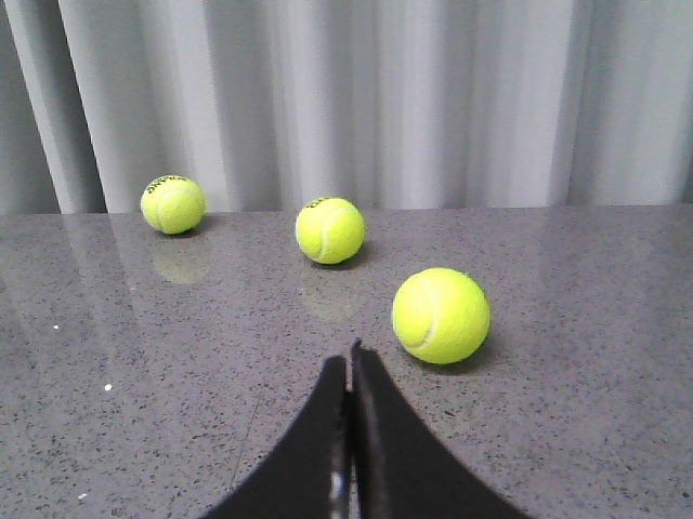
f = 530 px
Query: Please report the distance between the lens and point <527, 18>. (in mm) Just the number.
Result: 589
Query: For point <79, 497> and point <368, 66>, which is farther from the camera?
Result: point <368, 66>
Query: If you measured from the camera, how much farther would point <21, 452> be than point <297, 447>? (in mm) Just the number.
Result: 241
